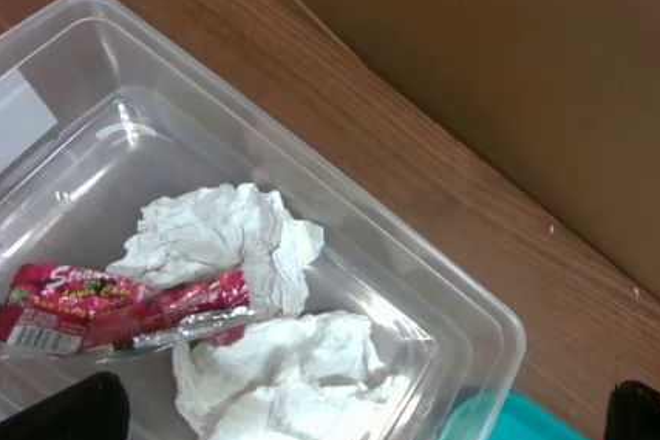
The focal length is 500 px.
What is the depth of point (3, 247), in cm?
31.1
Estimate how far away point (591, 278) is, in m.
0.433
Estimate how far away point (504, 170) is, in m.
0.433
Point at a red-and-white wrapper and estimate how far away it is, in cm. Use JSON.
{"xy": [78, 309], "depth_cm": 28.8}
